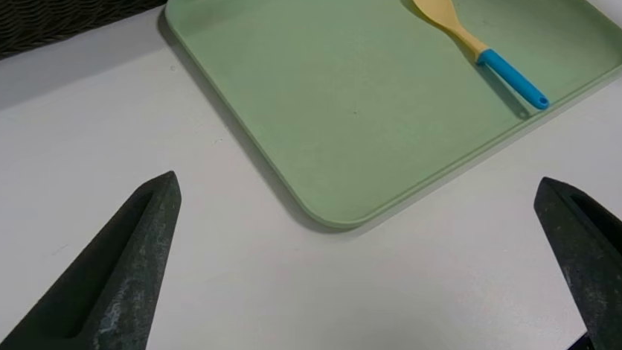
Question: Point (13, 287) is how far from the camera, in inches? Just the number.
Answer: 11.5

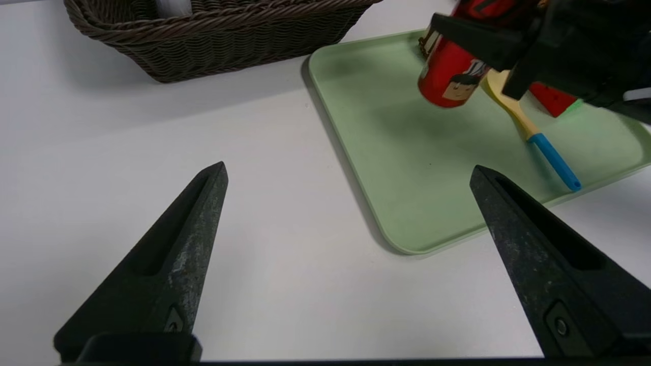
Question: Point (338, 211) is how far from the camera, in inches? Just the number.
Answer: 12.7

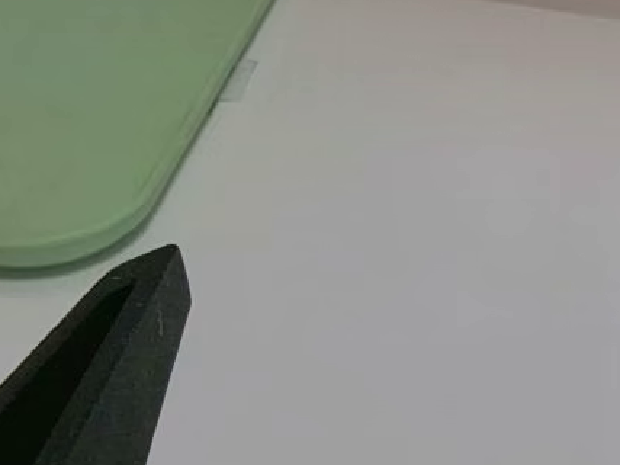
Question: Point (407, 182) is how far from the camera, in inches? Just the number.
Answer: 12.1

